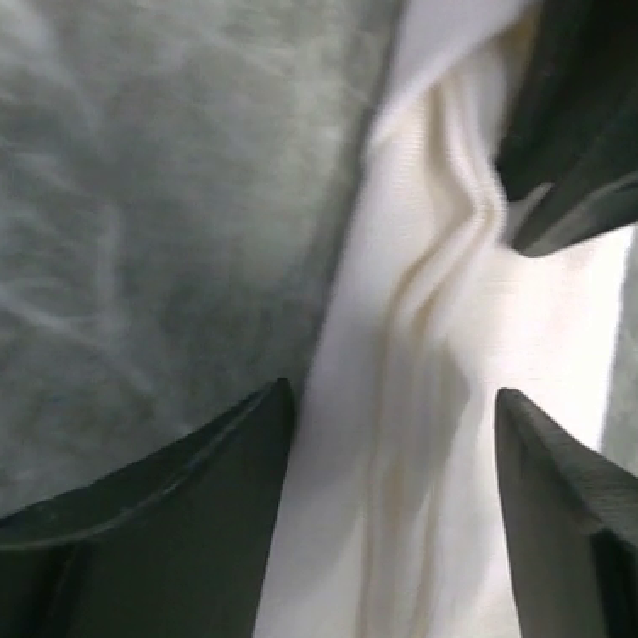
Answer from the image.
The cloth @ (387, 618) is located 2.3 inches from the end effector's fingertips.
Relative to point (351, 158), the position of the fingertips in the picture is lower.
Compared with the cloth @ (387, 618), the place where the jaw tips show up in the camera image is higher.
